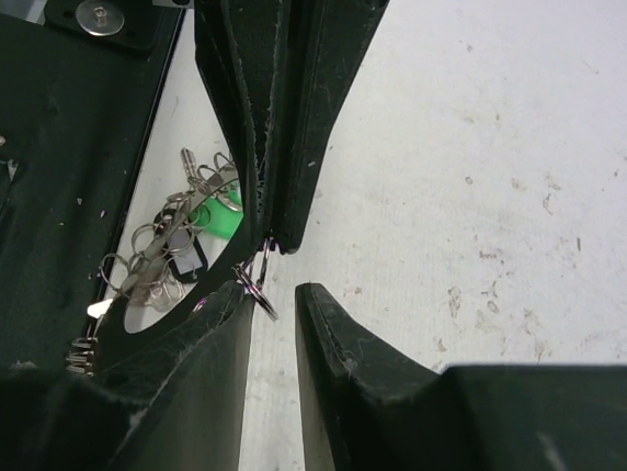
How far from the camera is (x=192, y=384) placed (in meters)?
0.072

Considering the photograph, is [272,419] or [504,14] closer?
[272,419]

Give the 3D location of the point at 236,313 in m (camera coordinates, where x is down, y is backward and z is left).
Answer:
(0.020, -0.123, 0.020)

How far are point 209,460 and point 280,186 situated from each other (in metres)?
0.079

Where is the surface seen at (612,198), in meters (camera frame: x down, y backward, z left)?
(-0.033, -0.436, -0.264)

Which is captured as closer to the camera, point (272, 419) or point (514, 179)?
point (272, 419)

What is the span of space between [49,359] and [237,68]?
0.196 m

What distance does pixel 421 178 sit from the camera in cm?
36.6

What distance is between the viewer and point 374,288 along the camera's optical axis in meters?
0.320

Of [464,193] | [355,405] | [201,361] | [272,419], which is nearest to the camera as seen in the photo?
[355,405]

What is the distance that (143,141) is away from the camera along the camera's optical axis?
0.296m

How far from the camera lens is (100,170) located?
278 millimetres

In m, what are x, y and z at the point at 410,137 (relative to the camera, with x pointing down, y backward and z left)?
(-0.076, -0.375, -0.075)

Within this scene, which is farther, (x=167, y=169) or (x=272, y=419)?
(x=167, y=169)

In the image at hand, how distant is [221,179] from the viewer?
0.999 ft

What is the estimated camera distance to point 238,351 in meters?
0.130

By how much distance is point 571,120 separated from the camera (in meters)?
0.452

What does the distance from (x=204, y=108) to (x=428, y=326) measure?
0.211 metres

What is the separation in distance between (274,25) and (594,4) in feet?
1.828

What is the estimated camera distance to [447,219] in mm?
362

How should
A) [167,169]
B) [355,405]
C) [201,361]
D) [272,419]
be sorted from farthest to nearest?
[167,169]
[272,419]
[201,361]
[355,405]

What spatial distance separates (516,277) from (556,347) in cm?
5.7

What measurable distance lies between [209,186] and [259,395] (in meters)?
0.131
